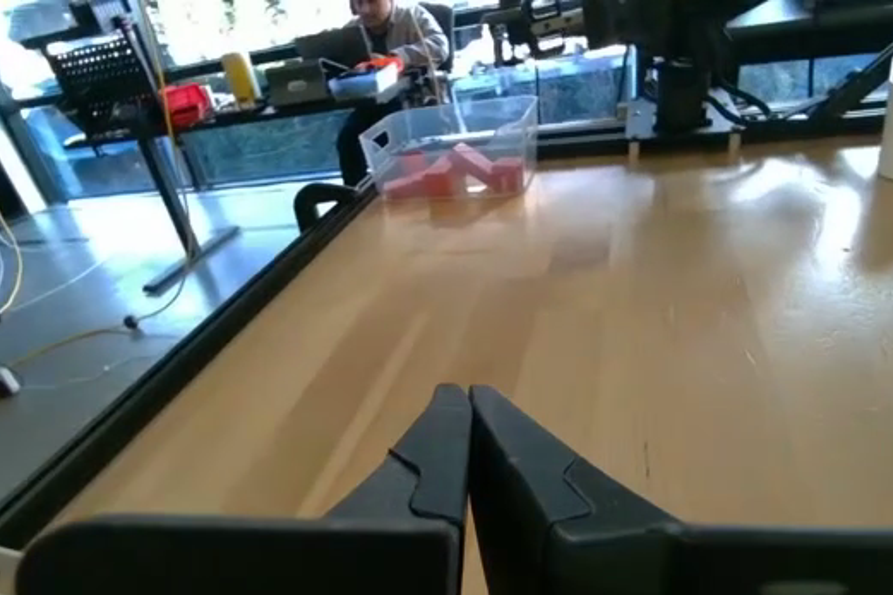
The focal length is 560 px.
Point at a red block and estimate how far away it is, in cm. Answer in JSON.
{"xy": [470, 162], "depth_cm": 63.1}
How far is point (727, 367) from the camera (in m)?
0.315
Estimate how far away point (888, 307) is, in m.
0.333
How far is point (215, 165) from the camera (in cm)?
409.8
